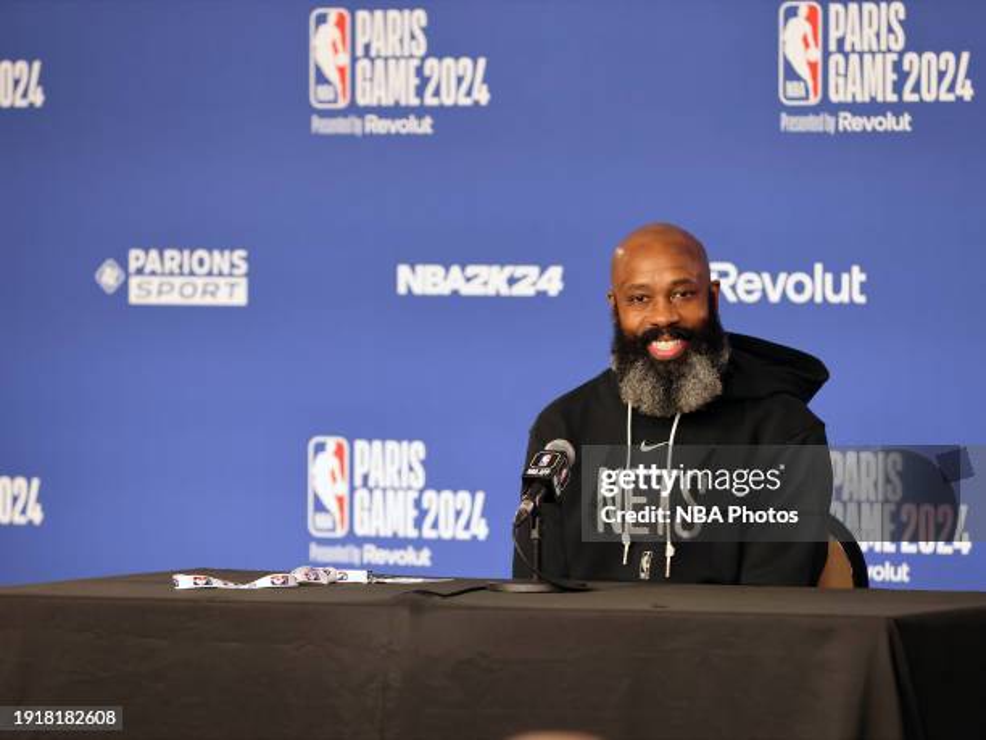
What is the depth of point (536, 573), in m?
5.769
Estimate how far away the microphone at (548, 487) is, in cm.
574.7
